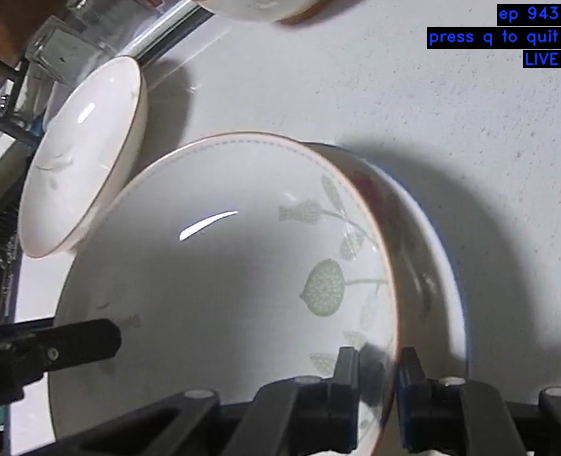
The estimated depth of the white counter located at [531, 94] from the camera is 19.6 cm.
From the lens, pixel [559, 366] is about 15.2 cm away.
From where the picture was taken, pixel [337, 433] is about 9.2 cm away.
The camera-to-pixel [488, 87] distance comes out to 21.1 cm.
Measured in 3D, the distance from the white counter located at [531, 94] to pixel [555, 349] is 11.4 cm.
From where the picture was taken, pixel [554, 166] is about 17.9 cm away.
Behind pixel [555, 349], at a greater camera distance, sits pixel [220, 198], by 5.7 cm.
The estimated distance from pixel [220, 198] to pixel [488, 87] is 13.3 cm.
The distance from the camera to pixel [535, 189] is 18.2 cm.
